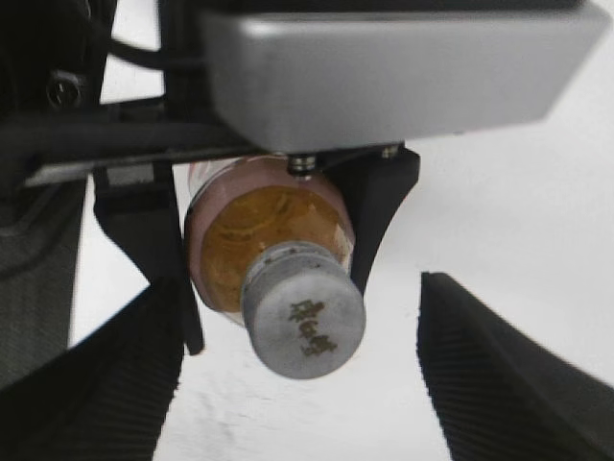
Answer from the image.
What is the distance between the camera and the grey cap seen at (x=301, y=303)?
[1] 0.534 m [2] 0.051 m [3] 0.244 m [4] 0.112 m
4
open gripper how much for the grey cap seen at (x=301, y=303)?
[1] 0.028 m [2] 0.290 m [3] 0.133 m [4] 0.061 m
1
